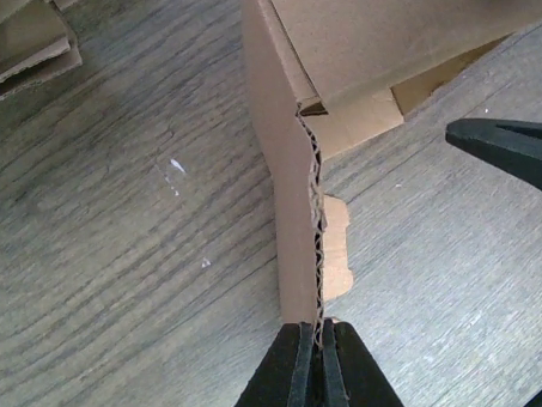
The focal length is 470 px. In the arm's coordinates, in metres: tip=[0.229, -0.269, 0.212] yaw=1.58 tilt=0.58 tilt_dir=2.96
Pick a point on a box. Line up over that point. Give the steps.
Box: at (370, 7)
Spot straight below the gripper: (279, 279)
Error right in the image ≈ 0.018 m
Error up in the image ≈ 0.085 m
Image right, in the arm's axes = (cos(yaw), sin(yaw)) = (cos(1.58), sin(1.58)) = (-0.009, 1.000)
Image up, in the arm's axes = (-sin(yaw), cos(yaw)) = (-1.000, -0.009)
Move = error right × image right + error up × image up = 0.018 × (-0.009, 1.000) + 0.085 × (-1.000, -0.009) = (-0.085, 0.017) m
Target = tip + move = (0.229, -0.269) + (-0.085, 0.017) = (0.144, -0.252) m
Distance to move = √((-0.085)² + 0.017²) = 0.087 m
Lined up to begin with (within 0.02 m)? 0.087 ≥ 0.02, so no
